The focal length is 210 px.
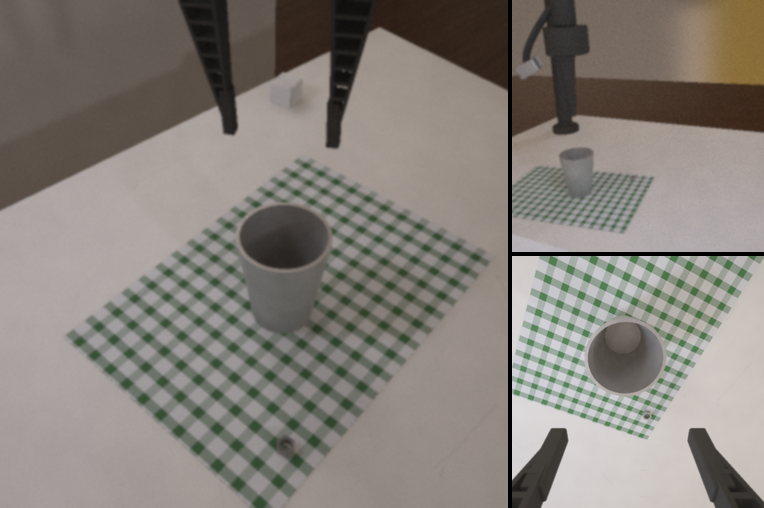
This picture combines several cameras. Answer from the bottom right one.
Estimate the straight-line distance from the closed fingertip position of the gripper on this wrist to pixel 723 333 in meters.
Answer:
0.230

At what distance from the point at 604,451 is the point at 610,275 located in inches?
10.56

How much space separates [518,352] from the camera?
0.262 meters

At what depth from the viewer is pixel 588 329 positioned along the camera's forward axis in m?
0.258

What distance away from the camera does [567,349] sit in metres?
0.267

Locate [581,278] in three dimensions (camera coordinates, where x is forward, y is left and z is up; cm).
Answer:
(23.3, 6.4, 11.8)

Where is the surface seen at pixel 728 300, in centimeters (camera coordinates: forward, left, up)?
(26.0, -11.0, 10.0)

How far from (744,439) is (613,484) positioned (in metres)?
0.246

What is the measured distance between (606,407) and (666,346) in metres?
0.125

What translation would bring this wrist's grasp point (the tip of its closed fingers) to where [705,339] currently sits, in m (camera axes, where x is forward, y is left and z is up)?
(0.177, -0.094, 0.083)

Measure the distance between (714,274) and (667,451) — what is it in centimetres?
27.3

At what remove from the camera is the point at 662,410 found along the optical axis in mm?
323

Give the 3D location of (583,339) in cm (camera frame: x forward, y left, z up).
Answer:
(26.3, 7.1, 5.5)

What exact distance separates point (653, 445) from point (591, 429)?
109 mm

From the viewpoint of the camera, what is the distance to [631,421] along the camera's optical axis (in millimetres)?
326

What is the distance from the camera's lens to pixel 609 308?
25.0 cm

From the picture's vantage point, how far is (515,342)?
257 millimetres

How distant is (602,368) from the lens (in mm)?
217

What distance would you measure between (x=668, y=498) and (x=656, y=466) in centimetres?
9.5

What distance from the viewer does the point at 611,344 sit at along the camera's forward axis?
0.871 ft
